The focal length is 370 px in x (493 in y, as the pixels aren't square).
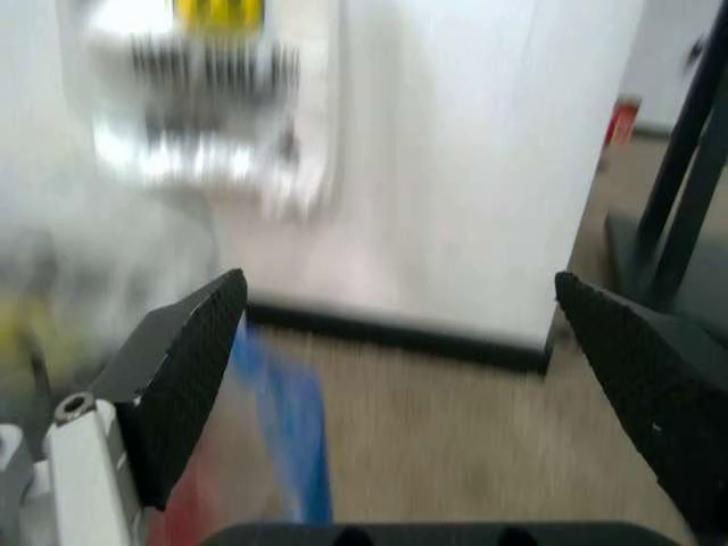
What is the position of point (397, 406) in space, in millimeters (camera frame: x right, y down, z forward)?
(51, 141, 525)

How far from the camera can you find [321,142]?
0.442 meters

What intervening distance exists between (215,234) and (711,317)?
87.9cm

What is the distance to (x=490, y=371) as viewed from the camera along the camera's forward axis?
59.4 cm

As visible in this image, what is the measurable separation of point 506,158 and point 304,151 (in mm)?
271

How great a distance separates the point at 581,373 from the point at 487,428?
0.218 metres

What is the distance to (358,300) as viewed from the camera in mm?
604

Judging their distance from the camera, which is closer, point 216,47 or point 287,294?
point 216,47

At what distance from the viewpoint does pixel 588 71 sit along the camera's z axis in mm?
453

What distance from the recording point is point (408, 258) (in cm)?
56.9

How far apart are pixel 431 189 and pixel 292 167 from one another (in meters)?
0.195

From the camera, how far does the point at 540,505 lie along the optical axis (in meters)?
0.441

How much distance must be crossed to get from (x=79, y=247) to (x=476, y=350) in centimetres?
68.0

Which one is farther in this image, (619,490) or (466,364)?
(466,364)

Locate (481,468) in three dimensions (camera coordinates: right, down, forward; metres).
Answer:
(0.152, 0.184, 0.467)

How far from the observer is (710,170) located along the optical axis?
686mm

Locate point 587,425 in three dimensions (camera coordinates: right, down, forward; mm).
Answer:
(329, 166, 534)

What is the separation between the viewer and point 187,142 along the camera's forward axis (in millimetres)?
486

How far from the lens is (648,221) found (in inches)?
34.37

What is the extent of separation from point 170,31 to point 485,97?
15.45 inches
